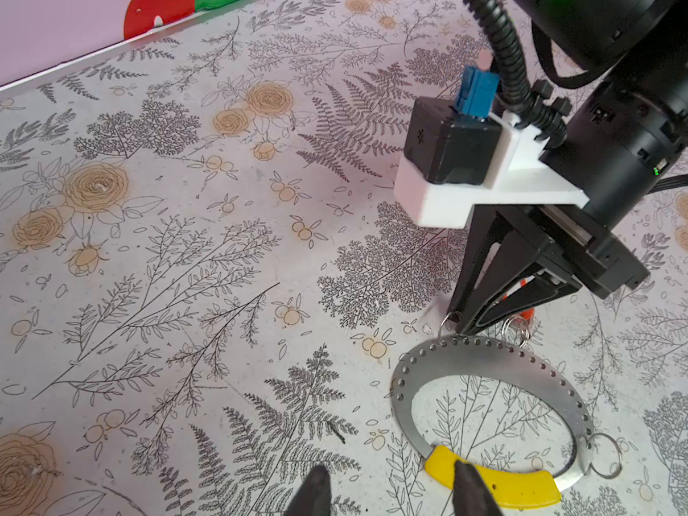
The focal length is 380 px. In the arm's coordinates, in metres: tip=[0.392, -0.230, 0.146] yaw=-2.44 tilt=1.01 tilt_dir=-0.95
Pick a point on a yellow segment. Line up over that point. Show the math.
Yellow segment: pixel (523, 491)
Going straight down, the gripper lands at: (358, 501)
Gap right in the image ≈ 0.096 m
Gap up in the image ≈ 0.005 m
Image right, in the arm's axes = (cos(yaw), sin(yaw)) = (cos(-2.44), sin(-2.44)) = (-0.764, -0.645)
Image up, in the arm's axes = (-sin(yaw), cos(yaw)) = (0.645, -0.764)
Move = gap right × image right + gap up × image up = 0.096 × (-0.764, -0.645) + 0.005 × (0.645, -0.764) = (-0.070, -0.066) m
Goal = tip + move = (0.392, -0.230) + (-0.070, -0.066) = (0.322, -0.296) m
Distance to move = √((-0.070)² + (-0.066)²) = 0.096 m
Already lined up (within 0.02 m)? 0.096 ≥ 0.02, so no
